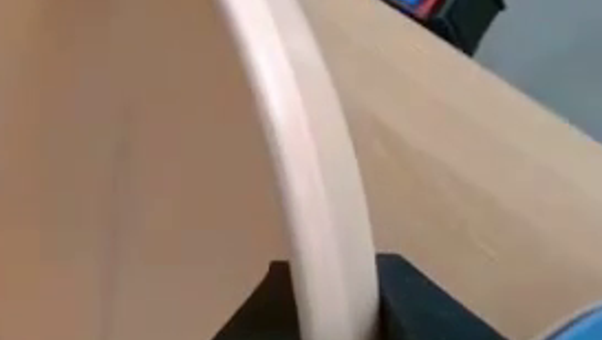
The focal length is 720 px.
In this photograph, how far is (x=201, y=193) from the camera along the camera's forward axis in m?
0.140

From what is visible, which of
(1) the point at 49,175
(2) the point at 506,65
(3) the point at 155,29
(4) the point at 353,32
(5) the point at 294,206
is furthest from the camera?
(2) the point at 506,65

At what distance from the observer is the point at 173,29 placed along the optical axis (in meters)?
0.145

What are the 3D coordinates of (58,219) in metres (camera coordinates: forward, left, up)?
(0.187, 0.064, -0.013)

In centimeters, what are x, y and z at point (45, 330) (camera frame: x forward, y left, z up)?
(18.7, 6.8, -4.3)

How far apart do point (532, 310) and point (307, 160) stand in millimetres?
205

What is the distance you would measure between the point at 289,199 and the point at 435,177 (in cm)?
20.4

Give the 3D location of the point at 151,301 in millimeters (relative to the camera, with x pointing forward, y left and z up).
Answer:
(161, 34, -30)

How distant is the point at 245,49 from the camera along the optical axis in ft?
0.281

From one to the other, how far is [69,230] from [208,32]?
7.9 cm

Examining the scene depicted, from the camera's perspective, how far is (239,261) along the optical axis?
0.128m

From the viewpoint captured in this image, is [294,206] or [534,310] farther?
[534,310]

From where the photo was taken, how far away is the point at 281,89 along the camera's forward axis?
0.085m

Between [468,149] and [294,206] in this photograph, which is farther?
[468,149]

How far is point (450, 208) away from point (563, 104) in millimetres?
1293

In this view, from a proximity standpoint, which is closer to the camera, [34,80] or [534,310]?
[34,80]

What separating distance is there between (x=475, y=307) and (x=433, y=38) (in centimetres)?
11.3

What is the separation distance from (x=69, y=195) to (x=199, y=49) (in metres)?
0.070

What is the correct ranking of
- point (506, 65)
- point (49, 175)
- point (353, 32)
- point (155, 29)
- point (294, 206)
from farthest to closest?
point (506, 65) → point (353, 32) → point (49, 175) → point (155, 29) → point (294, 206)

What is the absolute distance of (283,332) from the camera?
0.261ft

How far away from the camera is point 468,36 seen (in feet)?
3.467

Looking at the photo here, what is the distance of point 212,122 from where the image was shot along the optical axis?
0.134 meters

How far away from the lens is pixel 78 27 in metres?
0.176
